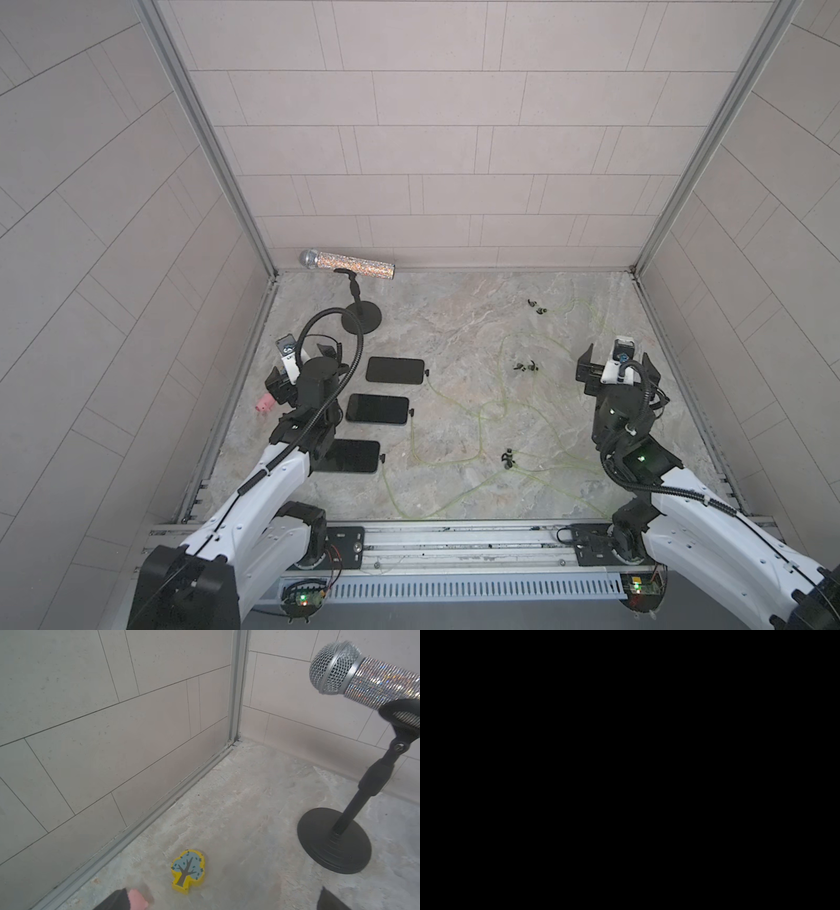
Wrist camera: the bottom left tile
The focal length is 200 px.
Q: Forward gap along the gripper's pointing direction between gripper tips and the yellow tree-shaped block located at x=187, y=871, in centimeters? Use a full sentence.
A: Looking down the gripper's axis, the fingertips are behind the yellow tree-shaped block located at x=187, y=871 by 12.8 cm.
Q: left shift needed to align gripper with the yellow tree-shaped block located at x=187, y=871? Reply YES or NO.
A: YES.
